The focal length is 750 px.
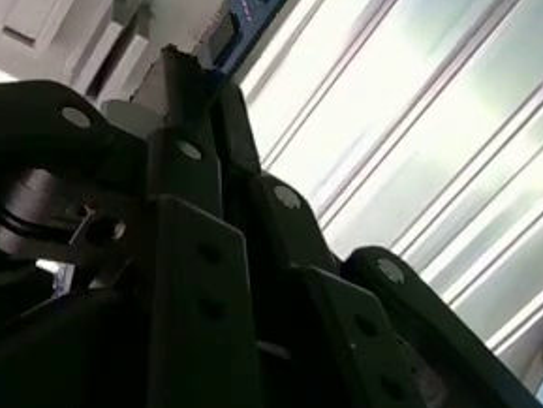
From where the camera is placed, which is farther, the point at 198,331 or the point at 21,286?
the point at 21,286

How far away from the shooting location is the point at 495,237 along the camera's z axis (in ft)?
1.170

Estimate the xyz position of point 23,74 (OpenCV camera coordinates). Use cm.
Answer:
(-9.5, -5.0, 27.4)

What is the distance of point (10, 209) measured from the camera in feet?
0.338

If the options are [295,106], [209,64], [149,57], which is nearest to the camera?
[209,64]

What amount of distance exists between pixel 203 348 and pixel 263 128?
0.774ft

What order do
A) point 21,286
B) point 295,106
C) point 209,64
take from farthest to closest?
point 295,106 > point 209,64 > point 21,286

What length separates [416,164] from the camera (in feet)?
1.078

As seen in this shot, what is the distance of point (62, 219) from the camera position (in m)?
0.106

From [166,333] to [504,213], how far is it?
0.965ft

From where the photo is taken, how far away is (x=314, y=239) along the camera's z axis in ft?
0.404

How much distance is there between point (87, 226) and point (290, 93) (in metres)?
0.203

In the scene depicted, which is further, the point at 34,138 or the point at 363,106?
the point at 363,106

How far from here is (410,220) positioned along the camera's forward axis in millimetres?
346

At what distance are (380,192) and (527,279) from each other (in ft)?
0.292

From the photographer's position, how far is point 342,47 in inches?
11.52

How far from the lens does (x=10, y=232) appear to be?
0.338ft

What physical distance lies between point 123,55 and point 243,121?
0.121 meters

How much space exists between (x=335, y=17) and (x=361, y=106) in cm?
4.0

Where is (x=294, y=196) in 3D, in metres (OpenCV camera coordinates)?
(0.004, -0.001, 0.133)

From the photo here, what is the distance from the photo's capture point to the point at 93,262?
4.17 inches

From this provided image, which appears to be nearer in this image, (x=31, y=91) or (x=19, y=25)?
(x=31, y=91)

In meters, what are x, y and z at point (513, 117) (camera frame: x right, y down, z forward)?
(0.097, -0.036, 0.321)
